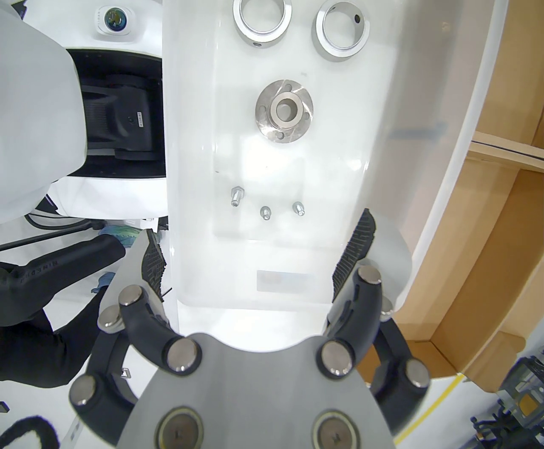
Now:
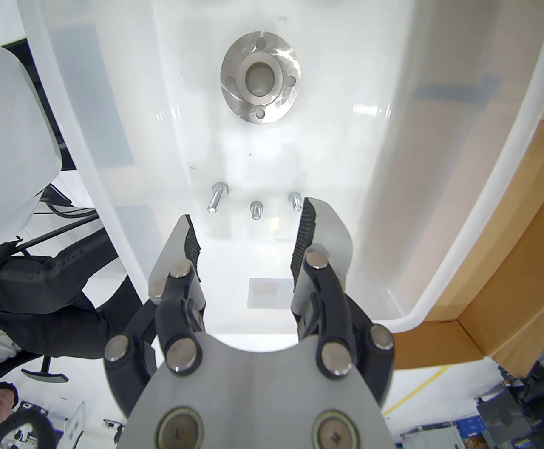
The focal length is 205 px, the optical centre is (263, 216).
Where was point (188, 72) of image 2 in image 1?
[230, 99]
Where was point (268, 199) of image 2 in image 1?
[276, 206]
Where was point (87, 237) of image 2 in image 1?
[61, 250]
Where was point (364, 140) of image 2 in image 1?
[354, 166]
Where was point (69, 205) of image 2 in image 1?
[54, 211]
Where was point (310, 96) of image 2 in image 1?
[318, 129]
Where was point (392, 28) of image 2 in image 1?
[376, 90]
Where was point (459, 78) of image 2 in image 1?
[420, 123]
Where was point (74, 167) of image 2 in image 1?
[72, 174]
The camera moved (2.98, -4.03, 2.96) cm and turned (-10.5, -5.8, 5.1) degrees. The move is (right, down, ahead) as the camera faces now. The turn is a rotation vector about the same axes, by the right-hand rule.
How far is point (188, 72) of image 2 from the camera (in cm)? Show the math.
In image 1: (230, 99)
Lens distortion: small
Without the rotation = (230, 99) rotated by (10.5, 5.8, -5.1) degrees = (235, 48)
Shift in x = 235 - 188 = 47 px
Pixels from centre = 235 - 263 = -28 px
Depth = (focal length · move right - pixels from centre · move ahead) / shift = (205 · 2.98 - (-28) · 2.96) / 47 = (610.9 - (-82.88)) / 47 = 693.78 / 47 = 14.8 cm
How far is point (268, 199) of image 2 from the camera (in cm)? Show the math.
In image 1: (276, 206)
Lens distortion: small
Without the rotation = (276, 206) rotated by (10.5, 5.8, -5.1) degrees = (295, 165)
Shift in y = 165 - 199 = -34 px
Pixels from centre = 165 - 216 = -51 px
Depth = (focal length · move down - pixels from centre · move ahead) / shift = (205 · (-4.03) - (-51) · 2.96) / (-34) = (-826.15 - (-150.96)) / (-34) = -675.19 / (-34) = 19.9 cm
